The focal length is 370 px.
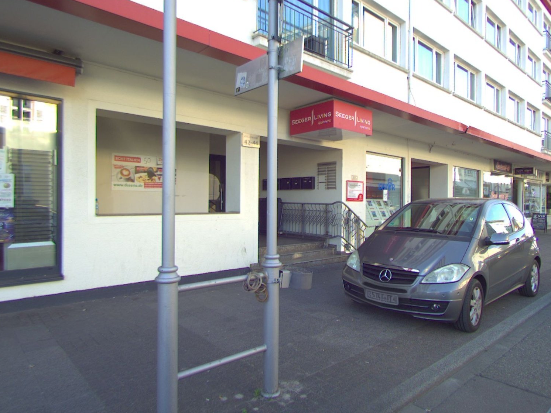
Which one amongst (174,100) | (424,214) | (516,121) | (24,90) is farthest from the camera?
(516,121)

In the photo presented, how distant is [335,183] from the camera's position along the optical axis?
9.13 metres

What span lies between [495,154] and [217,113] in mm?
13095

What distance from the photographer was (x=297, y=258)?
821cm

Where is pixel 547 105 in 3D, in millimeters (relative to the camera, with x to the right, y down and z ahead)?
(15988, -5696, 20976)

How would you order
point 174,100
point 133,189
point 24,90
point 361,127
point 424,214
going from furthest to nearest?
point 133,189
point 361,127
point 424,214
point 24,90
point 174,100

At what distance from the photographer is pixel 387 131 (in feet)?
33.6

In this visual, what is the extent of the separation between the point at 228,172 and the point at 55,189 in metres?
3.04

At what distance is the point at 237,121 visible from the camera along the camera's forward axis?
6.97 meters

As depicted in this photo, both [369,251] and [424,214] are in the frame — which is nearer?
[369,251]

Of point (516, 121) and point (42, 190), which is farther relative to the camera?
point (516, 121)

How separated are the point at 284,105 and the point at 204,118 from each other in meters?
3.99

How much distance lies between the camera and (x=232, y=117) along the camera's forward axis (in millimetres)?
6850

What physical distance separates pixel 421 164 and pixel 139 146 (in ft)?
33.8

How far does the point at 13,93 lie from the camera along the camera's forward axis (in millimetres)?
4790

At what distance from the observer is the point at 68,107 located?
508 centimetres

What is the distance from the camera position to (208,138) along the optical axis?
10.6 metres

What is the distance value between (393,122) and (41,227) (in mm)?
7741

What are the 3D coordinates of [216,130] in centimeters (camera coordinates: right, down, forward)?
(-112, -140, 705)

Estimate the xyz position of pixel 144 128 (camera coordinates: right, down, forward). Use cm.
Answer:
(-276, -160, 784)

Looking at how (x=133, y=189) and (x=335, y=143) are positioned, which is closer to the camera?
(x=133, y=189)

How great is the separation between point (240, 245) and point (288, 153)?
167 inches

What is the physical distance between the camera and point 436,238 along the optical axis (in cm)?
455
